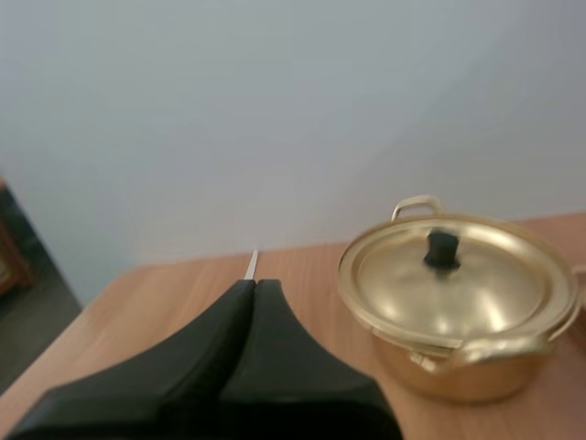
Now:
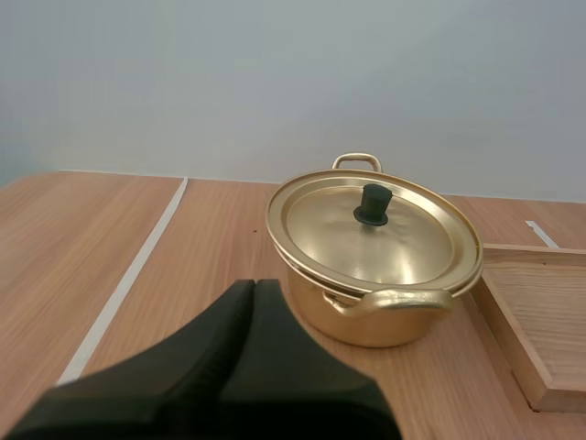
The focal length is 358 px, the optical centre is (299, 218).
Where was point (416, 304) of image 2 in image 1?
[509, 356]
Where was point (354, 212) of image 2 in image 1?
[424, 260]
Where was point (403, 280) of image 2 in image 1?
[491, 328]
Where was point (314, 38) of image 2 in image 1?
[350, 103]
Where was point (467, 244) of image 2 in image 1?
[555, 274]
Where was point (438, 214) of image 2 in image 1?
[512, 249]
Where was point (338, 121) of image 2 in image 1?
[388, 171]
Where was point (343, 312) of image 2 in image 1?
[433, 371]
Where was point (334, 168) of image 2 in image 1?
[393, 220]
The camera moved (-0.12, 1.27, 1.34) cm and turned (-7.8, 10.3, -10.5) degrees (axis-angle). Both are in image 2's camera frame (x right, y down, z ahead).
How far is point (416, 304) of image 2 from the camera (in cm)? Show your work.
Match in image 1: (509, 356)
Lens distortion: small
Without the rotation = (509, 356) rotated by (7.8, -10.3, 10.5) degrees = (403, 320)
Shift in y = 320 − 304 = 16 px
Pixels from centre = 320 − 218 = 102 px
Depth = (focal length × move down − pixels from centre × move ahead) / shift = (358 × 1.27 − 102 × 1.34) / 16 = (454.66 − 136.68) / 16 = 317.98 / 16 = 19.9 cm
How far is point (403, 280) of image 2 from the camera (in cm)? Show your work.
Match in image 1: (491, 328)
Lens distortion: small
Without the rotation = (491, 328) rotated by (7.8, -10.3, 10.5) degrees = (394, 295)
Shift in y = 295 − 280 = 15 px
Pixels from centre = 295 − 218 = 77 px
Depth = (focal length × move down − pixels from centre × move ahead) / shift = (358 × 1.27 − 77 × 1.34) / 15 = (454.66 − 103.18) / 15 = 351.48 / 15 = 23.4 cm
